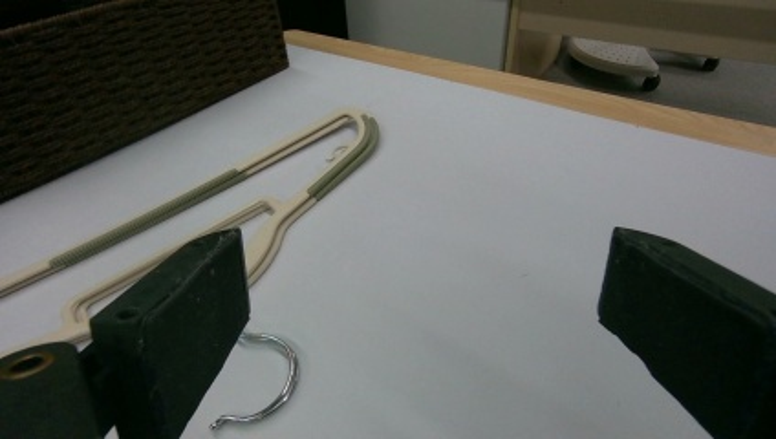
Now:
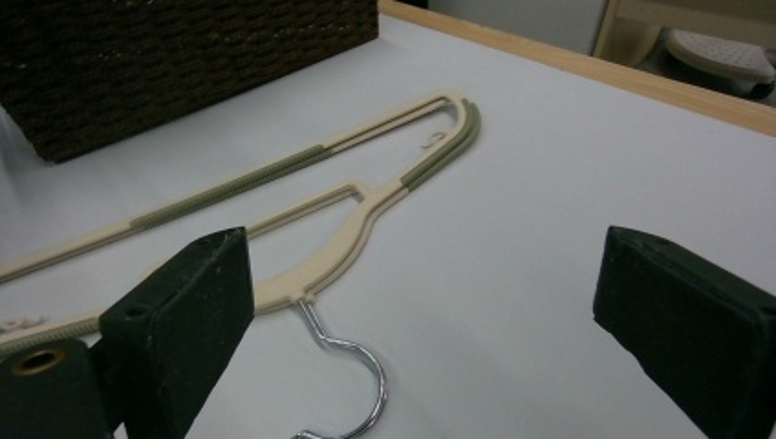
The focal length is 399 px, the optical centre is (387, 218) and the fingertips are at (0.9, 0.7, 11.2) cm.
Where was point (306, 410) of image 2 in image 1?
[225, 398]
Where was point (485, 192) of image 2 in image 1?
[384, 193]
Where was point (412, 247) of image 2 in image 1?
[320, 248]
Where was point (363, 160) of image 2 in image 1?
[274, 178]
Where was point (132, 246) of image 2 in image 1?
[53, 284]
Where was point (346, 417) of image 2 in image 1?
[261, 399]
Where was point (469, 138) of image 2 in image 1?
[369, 147]
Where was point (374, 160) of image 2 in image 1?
[284, 177]
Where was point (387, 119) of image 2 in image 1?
[295, 140]
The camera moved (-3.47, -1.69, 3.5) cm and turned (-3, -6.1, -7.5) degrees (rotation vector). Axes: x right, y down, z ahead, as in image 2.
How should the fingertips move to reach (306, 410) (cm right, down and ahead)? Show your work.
Same point in image 1: (225, 398)
Lens distortion: small
Without the rotation = (225, 398) rotated by (3, 6.1, 7.5) degrees = (256, 349)
Disparity in y = 349 - 410 = -61 px
Pixels from centre = 349 - 218 = 131 px
Depth = (focal length * move down - pixels from centre * move ahead) / disparity = (399 * (-1.69) - 131 * 3.5) / (-61) = (-674.31 - 458.5) / (-61) = -1132.81 / (-61) = 18.6 cm
Right of the camera = (x - centre x) * depth / focal length = (306 - 387) * 18.6 / 399 = -3.8 cm
Down from the camera = (y - centre y) * depth / focal length = (410 - 218) * 18.6 / 399 = 9.0 cm
From the fingertips = (right, down, depth) - fingertips = (-3.8, 9.0, 18.6) - (0.9, 0.7, 11.2) = (-4.7, 8.3, 7.4) cm
Between the fingers? no
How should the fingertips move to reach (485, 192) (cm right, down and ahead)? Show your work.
Same point in image 1: (384, 193)
Lens distortion: small
Without the rotation = (384, 193) rotated by (3, 6.1, 7.5) degrees = (431, 174)
Disparity in x = 431 - 485 = -54 px
Pixels from centre = 431 - 387 = 44 px
Depth = (focal length * move right - pixels from centre * move ahead) / disparity = (399 * (-3.47) - 44 * 3.5) / (-54) = (-1384.53 - 154) / (-54) = -1538.53 / (-54) = 28.5 cm
Right of the camera = (x - centre x) * depth / focal length = (485 - 387) * 28.5 / 399 = 7.0 cm
Down from the camera = (y - centre y) * depth / focal length = (192 - 218) * 28.5 / 399 = -1.9 cm
From the fingertips = (right, down, depth) - fingertips = (7.0, -1.9, 28.5) - (0.9, 0.7, 11.2) = (6.1, -2.6, 17.3) cm
Between the fingers? no
